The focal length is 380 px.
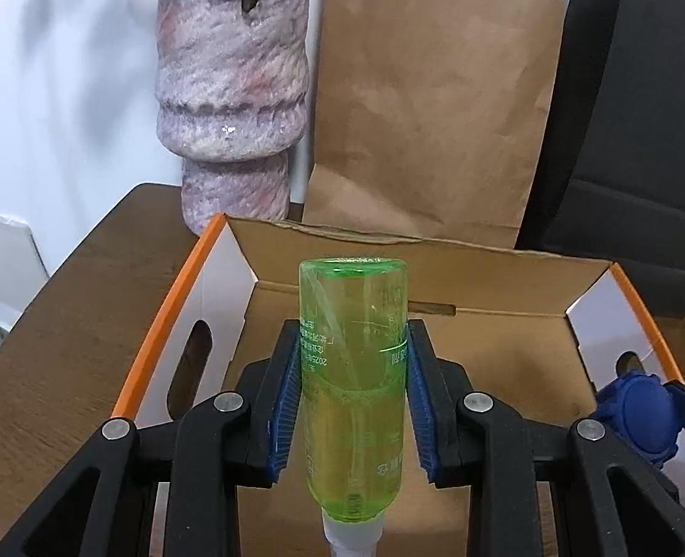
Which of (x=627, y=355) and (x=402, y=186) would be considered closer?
(x=627, y=355)

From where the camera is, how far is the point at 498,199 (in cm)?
30.4

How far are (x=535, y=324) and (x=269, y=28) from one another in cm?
31.1

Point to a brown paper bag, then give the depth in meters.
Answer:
(430, 98), 0.268 meters

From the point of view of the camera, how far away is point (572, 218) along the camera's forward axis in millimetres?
267

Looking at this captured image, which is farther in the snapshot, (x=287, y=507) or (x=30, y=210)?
(x=30, y=210)

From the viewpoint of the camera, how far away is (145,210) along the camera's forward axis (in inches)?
14.33

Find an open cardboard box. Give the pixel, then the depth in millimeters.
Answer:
(503, 327), 295 millimeters

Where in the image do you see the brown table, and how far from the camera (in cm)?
(44, 333), 23.4 cm

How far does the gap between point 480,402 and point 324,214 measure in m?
0.283

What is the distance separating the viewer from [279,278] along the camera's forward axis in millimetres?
294

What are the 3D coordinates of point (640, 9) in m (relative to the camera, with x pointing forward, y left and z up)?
(0.154, -0.212, 0.180)

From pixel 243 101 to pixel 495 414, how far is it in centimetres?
24.1

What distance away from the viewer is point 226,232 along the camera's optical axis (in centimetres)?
25.6

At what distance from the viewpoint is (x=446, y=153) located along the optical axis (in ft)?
0.949

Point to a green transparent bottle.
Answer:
[353, 377]

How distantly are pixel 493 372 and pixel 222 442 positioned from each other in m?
0.237

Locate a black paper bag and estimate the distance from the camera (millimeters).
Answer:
(659,109), 196 millimeters

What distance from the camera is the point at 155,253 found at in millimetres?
319

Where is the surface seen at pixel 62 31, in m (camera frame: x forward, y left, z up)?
(0.296, 0.349, 0.283)

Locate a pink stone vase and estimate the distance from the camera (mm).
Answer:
(230,86), 224 mm

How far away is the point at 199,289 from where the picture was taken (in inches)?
8.51

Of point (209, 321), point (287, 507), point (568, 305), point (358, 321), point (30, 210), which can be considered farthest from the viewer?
point (30, 210)
